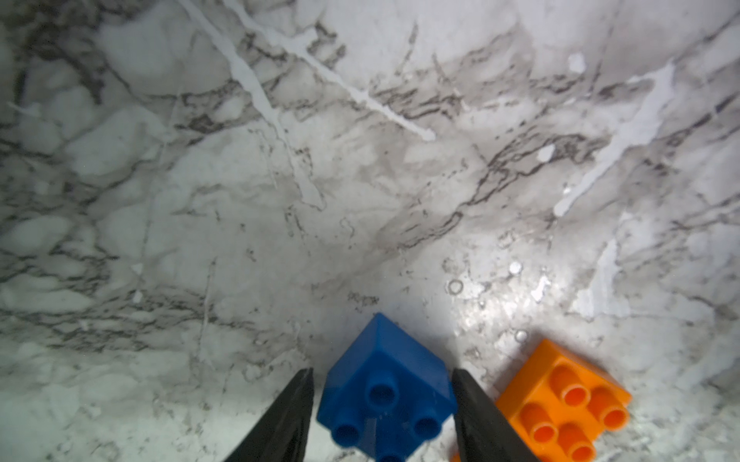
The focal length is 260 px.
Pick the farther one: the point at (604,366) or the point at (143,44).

point at (604,366)

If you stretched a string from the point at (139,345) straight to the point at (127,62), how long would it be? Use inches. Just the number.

3.3

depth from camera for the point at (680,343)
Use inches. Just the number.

3.6

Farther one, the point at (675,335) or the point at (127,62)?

point at (675,335)

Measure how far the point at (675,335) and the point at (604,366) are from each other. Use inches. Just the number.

1.0

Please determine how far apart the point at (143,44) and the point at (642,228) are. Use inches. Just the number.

6.0

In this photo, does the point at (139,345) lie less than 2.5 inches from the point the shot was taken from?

no

